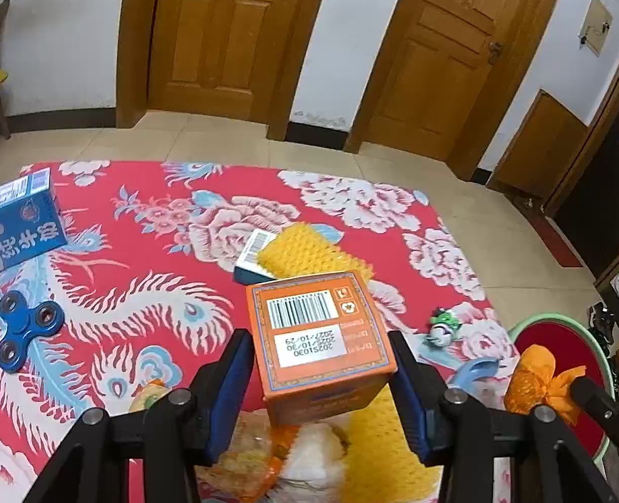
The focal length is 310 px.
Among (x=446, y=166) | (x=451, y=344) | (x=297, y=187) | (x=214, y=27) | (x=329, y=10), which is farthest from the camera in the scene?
(x=446, y=166)

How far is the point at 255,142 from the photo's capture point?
1.609 meters

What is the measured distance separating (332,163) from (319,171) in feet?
0.437

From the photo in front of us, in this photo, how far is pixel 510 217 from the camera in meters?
1.837

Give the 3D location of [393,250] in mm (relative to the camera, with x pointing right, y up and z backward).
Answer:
(90, 1, -329)

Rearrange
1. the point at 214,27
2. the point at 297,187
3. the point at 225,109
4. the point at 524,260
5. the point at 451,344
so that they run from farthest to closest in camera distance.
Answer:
the point at 225,109
the point at 524,260
the point at 214,27
the point at 297,187
the point at 451,344

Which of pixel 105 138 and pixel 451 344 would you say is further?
pixel 105 138

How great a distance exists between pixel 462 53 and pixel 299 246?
2045mm

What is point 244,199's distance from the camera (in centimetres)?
33.1

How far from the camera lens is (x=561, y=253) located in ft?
5.731

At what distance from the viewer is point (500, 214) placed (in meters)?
1.817

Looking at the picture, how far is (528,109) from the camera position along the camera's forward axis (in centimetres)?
159.1

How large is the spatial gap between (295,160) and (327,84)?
1.490 ft

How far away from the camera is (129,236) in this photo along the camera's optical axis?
0.255m

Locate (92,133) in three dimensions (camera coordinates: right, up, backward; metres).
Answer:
(-1.230, 0.665, -1.358)

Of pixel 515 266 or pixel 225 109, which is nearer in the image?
pixel 515 266

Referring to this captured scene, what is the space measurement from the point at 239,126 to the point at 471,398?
1.862 meters

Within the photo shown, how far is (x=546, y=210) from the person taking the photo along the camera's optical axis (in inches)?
83.38

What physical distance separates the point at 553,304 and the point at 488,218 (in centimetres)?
67.1

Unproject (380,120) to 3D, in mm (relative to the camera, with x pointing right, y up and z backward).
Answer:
(456, 855, -1877)

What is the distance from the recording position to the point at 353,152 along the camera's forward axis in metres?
1.801

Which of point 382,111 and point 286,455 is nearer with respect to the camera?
point 286,455

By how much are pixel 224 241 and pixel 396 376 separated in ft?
0.721
